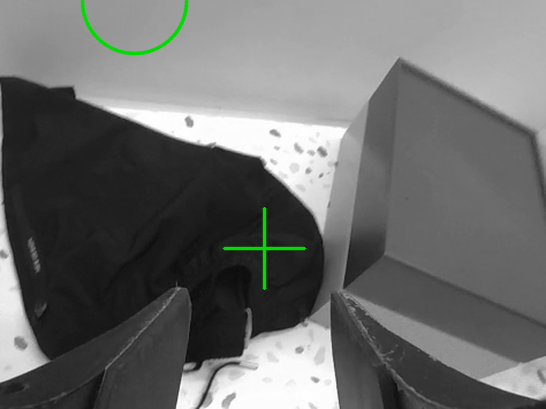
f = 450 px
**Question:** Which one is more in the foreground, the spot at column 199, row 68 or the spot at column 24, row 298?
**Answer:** spot at column 24, row 298

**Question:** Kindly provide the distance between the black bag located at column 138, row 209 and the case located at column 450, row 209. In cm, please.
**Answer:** 32.5

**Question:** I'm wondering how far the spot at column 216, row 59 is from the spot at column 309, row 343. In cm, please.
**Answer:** 38.3

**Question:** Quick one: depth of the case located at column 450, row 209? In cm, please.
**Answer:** 46.8

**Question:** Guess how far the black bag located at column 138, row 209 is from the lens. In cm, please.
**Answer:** 46.9

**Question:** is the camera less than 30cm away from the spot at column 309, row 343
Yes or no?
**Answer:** no

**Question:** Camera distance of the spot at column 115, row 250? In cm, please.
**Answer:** 42.8

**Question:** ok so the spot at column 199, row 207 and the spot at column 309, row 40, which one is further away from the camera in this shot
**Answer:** spot at column 309, row 40

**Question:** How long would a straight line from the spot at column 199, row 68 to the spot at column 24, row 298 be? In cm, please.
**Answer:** 35.8

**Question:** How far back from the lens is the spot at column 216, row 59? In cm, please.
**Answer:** 60.5

